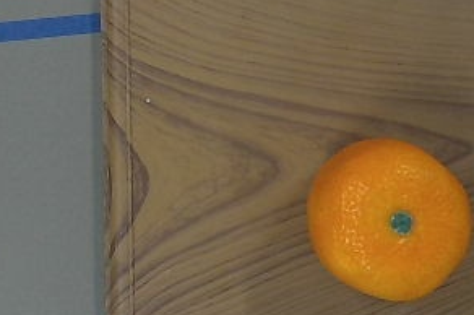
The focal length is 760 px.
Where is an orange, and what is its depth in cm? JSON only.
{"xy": [387, 211], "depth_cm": 32.9}
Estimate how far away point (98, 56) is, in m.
0.39
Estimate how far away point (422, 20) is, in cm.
38.5
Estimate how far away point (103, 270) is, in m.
0.38
